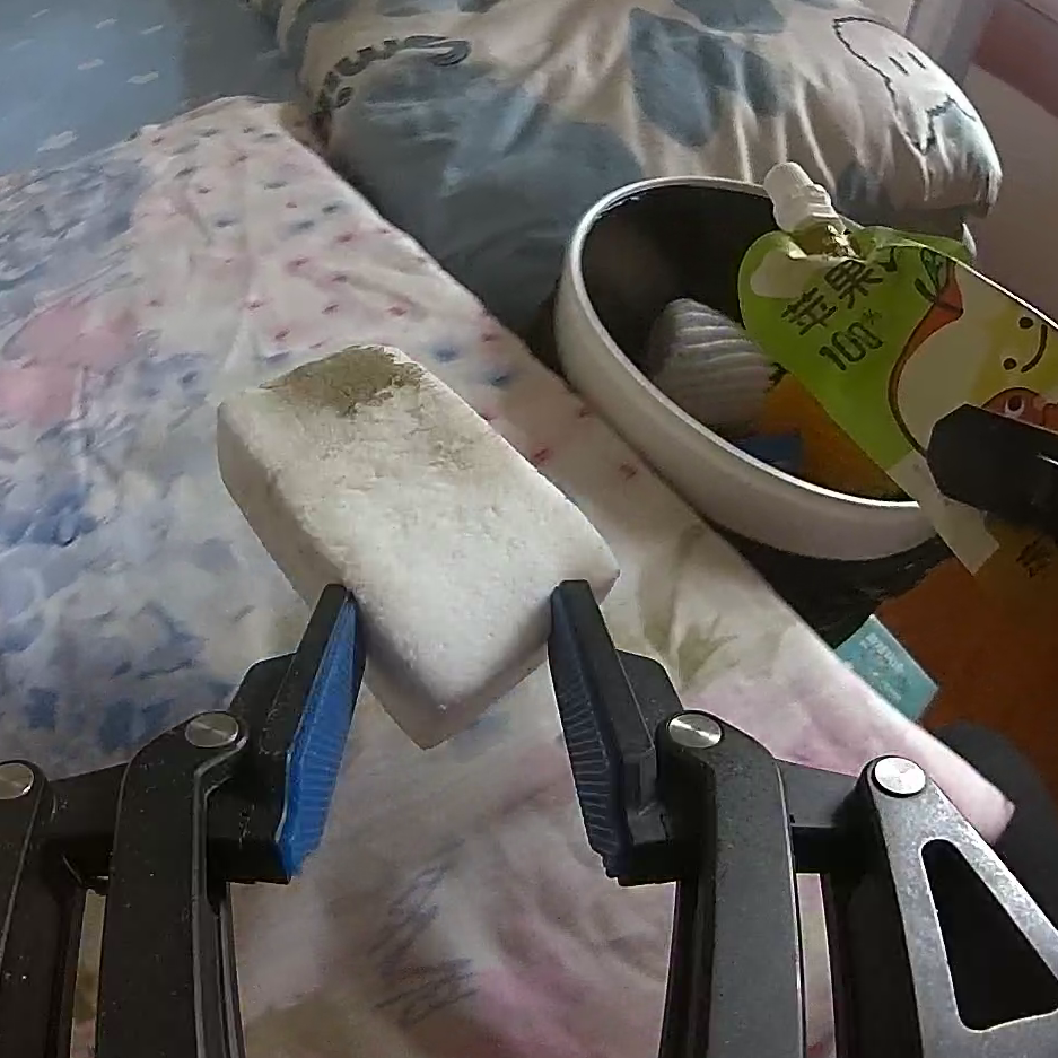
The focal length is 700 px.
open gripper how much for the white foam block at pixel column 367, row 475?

0.049m

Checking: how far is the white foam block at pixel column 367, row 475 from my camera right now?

0.129m

